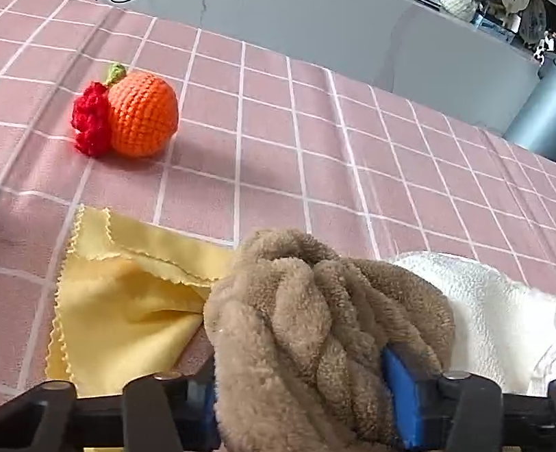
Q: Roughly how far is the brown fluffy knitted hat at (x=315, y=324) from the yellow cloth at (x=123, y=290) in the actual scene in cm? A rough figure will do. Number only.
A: 9
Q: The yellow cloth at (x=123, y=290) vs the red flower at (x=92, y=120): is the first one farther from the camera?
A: No
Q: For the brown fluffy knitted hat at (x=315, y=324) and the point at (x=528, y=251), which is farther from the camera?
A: point at (x=528, y=251)
